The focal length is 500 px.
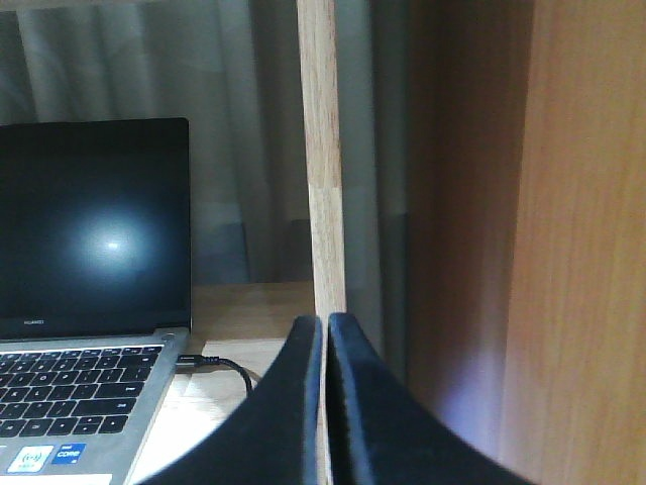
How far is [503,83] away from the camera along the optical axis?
37.6cm

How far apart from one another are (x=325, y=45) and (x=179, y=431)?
29.4cm

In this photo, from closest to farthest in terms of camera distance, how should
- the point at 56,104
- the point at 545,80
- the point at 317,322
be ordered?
the point at 317,322 < the point at 545,80 < the point at 56,104

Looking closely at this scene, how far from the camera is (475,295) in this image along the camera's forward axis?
15.56 inches

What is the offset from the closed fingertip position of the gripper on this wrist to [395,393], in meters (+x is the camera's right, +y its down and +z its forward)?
(0.012, -0.003, -0.039)

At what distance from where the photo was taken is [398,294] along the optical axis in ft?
2.372

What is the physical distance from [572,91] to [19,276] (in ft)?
1.681

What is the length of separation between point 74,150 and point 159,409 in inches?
11.14

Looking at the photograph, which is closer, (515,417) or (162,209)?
(515,417)

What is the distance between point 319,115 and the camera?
0.247 meters

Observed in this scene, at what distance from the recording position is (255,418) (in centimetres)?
7.2

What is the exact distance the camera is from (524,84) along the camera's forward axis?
0.346m

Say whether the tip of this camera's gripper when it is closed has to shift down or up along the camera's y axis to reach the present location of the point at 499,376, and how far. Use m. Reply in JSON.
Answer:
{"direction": "down", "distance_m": 0.079}

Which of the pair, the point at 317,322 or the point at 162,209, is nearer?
the point at 317,322

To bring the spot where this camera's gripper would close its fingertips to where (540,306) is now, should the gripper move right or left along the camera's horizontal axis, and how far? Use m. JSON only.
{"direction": "right", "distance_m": 0.130}

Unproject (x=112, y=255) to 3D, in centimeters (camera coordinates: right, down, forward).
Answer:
(-21.1, 2.9, 50.2)

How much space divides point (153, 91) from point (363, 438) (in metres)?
0.606

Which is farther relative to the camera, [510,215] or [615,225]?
[510,215]

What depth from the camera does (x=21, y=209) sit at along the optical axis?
0.508m

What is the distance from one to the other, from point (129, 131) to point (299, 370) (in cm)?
48.9

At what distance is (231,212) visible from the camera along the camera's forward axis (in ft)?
2.106

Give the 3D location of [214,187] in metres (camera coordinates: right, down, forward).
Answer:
(-0.137, -0.049, 0.628)

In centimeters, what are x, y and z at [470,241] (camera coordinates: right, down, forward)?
(12.8, 1.4, 43.3)

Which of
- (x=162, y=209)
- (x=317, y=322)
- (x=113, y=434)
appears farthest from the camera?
(x=162, y=209)

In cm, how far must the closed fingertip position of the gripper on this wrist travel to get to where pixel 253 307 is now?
44.0

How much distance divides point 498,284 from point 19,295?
1.481 feet

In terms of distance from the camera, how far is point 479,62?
42.0 centimetres
